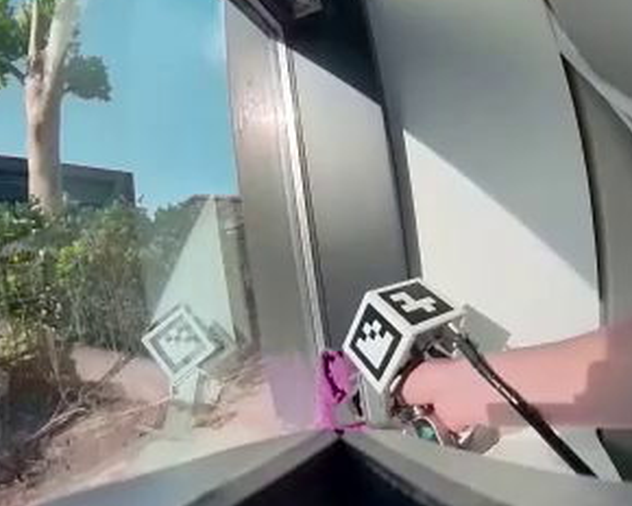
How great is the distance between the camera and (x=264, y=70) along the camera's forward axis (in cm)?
44.6

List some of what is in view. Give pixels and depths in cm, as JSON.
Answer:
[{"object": "cloth", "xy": [336, 389], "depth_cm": 39.6}]

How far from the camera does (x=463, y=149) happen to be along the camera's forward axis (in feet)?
1.287

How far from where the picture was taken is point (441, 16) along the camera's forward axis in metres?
0.383

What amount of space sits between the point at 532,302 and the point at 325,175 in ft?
1.052

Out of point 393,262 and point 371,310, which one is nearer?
point 371,310

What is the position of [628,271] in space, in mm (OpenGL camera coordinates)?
(379, -18, -305)

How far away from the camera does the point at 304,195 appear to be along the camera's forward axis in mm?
442

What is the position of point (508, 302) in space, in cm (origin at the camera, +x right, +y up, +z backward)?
(25.2, -6.3, -38.9)

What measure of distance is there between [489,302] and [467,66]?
31.4cm

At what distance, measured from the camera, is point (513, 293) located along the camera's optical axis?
385 millimetres

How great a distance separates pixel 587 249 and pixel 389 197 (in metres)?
0.266

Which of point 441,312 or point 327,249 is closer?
point 441,312

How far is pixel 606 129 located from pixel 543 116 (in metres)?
0.081

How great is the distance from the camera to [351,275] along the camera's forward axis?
437 mm

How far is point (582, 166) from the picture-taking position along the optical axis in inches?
13.22

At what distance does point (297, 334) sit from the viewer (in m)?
0.462
